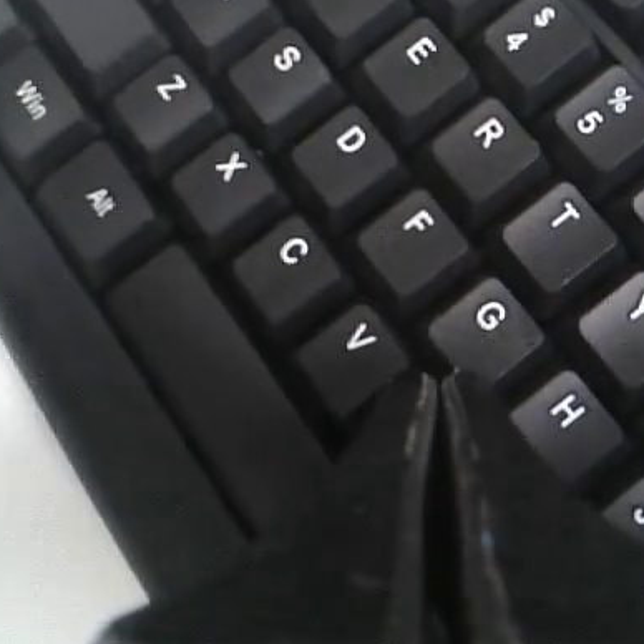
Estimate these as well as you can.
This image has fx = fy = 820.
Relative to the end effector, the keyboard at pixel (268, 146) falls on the left.
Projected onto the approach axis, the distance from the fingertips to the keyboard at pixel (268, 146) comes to 38 mm.
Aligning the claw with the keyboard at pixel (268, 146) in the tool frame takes 28 mm left and 40 mm up.
